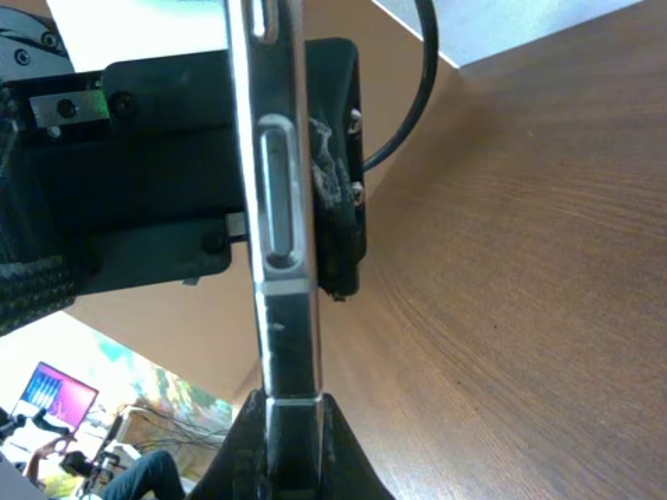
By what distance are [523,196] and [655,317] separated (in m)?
0.207

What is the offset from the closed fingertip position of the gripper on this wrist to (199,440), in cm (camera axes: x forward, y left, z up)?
(219.1, 68.8, -95.5)

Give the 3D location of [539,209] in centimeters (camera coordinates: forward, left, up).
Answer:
(43.6, -19.3, 3.8)

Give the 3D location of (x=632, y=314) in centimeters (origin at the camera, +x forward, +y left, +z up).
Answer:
(29.8, -19.0, -4.1)

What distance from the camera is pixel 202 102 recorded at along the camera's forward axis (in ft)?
0.391

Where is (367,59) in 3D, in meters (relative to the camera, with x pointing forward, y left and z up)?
(0.896, -0.066, 0.378)

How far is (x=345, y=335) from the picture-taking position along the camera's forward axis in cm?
63.8

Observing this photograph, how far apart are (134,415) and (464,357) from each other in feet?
7.383

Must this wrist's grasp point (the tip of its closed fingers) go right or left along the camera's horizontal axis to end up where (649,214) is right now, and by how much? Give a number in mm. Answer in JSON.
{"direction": "right", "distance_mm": 229}

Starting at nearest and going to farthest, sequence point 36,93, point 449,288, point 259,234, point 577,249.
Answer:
point 259,234, point 36,93, point 577,249, point 449,288

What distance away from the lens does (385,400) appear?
47.0 centimetres

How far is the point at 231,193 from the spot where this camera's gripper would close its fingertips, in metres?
0.067

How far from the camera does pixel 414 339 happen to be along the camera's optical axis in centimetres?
48.8

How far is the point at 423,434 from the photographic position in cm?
39.7

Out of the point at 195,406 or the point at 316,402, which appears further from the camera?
the point at 195,406

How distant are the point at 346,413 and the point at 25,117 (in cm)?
47.2

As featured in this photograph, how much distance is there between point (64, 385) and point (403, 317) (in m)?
2.170

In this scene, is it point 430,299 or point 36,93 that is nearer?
point 36,93

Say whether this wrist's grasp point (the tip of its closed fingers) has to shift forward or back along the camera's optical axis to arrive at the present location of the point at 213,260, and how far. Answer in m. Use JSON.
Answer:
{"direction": "forward", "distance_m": 0.041}

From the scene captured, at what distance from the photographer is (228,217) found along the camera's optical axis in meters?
0.135

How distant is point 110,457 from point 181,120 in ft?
7.681

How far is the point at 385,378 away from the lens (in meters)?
0.493

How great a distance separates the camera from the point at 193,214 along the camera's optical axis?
132mm

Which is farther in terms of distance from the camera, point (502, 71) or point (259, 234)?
point (502, 71)

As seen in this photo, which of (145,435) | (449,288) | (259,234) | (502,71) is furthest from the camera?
(145,435)

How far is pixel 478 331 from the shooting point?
41.1cm

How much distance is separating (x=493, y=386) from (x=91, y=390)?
2277 mm
